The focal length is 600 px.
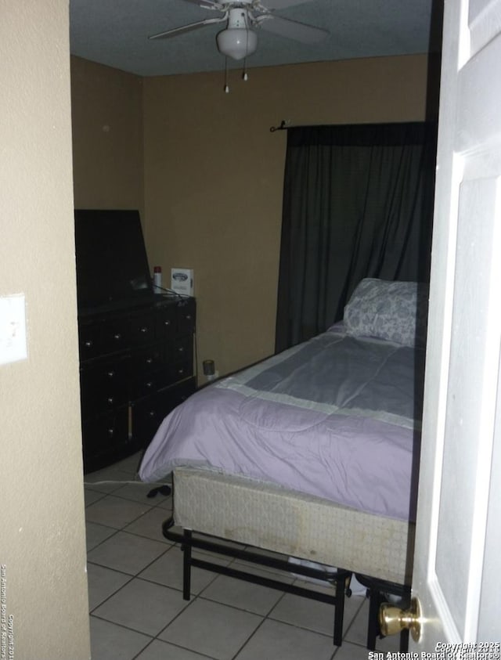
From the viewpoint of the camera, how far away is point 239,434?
7.48 ft

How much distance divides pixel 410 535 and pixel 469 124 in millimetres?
1543

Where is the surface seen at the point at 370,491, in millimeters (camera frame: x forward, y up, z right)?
(2064, -552, 412)

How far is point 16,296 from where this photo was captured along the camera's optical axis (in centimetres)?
105

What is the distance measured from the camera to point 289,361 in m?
3.00

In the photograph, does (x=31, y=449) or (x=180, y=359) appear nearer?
(x=31, y=449)

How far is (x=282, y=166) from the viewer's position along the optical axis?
13.6 ft

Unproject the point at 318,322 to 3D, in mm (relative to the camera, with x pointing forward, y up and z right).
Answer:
(4094, 53, 465)

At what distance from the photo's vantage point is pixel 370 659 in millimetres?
1056

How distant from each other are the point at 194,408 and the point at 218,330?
216 centimetres

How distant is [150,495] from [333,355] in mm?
1256

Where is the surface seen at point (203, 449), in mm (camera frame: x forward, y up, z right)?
(2348, -466, -181)

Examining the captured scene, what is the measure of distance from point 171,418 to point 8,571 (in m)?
1.38

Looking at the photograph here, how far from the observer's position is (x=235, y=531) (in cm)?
235

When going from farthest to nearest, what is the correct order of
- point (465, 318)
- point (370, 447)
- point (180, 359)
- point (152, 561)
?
point (180, 359)
point (152, 561)
point (370, 447)
point (465, 318)

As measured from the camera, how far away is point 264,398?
2436mm

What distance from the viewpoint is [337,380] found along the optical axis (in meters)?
2.67

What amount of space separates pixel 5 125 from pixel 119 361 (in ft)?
8.86

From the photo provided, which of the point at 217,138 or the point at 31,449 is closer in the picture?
the point at 31,449

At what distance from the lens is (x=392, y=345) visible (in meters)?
3.31

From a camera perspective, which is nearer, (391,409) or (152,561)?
(391,409)

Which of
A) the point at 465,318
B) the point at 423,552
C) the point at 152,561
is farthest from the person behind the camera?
the point at 152,561

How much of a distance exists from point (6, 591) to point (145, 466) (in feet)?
4.62
